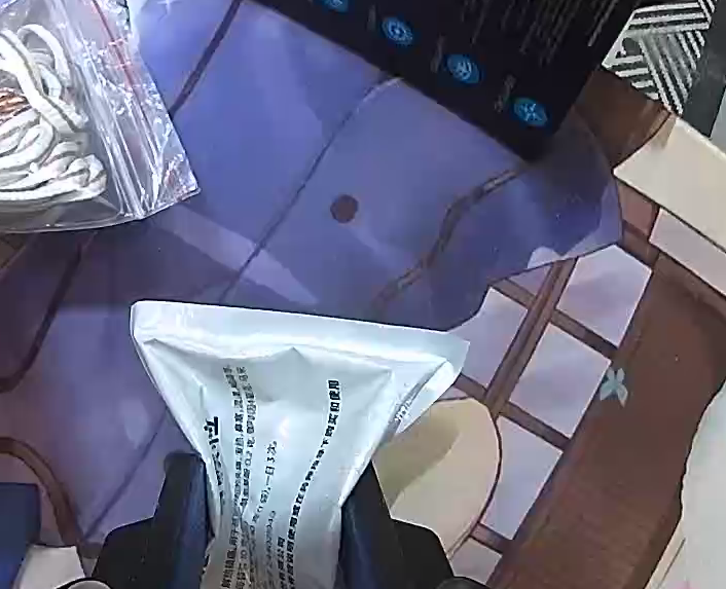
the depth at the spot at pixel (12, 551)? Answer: 0.144 m
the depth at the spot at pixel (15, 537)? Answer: 0.145 m
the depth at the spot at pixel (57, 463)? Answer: 0.152 m
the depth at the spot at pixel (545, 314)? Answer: 0.172 m
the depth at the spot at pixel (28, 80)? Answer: 0.127 m
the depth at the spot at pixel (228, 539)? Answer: 0.114 m
